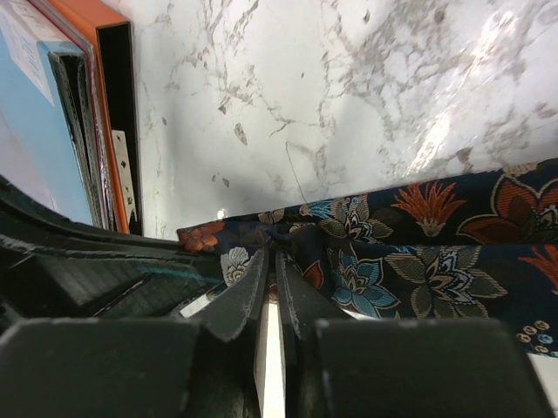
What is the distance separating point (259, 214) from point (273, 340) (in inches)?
3.74

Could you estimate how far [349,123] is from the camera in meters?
0.121

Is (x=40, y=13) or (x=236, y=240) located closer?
(x=236, y=240)

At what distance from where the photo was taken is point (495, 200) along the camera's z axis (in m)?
0.092

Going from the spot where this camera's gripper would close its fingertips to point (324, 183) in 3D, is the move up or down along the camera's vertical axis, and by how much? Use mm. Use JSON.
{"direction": "up", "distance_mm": 32}

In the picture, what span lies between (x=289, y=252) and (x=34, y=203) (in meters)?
0.130

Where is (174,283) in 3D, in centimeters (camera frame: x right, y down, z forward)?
(-5.1, 3.7, 17.0)

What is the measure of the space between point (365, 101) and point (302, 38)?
0.111ft

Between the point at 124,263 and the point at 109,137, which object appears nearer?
the point at 124,263

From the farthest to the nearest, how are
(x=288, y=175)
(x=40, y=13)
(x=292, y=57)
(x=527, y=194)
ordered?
(x=40, y=13) → (x=288, y=175) → (x=292, y=57) → (x=527, y=194)

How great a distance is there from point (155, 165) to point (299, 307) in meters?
0.194

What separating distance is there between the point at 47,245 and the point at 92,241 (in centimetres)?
2.0

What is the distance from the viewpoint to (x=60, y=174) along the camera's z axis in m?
0.304

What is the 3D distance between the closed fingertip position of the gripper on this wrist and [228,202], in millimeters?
58

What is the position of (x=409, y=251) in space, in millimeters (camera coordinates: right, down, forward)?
(42, 13, 107)

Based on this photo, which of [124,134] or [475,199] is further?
[124,134]

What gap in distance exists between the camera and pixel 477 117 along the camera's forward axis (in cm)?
9.2

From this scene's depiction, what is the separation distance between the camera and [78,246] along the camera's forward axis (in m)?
0.155

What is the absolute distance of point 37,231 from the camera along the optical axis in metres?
0.152

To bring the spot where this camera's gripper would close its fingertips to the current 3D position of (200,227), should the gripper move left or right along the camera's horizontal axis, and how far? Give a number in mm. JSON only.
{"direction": "left", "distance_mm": 36}

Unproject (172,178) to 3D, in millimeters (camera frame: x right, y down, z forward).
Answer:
(-72, -22, 234)

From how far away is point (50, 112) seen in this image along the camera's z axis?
232 millimetres

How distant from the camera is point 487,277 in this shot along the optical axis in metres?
0.091

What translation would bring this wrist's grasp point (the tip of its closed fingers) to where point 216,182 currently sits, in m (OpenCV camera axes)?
(-0.033, -0.037, 0.047)

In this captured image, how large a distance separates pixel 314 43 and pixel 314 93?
0.017m

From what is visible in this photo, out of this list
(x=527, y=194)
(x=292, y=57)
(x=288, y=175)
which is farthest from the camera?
(x=288, y=175)

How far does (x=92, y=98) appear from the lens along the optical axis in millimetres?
214
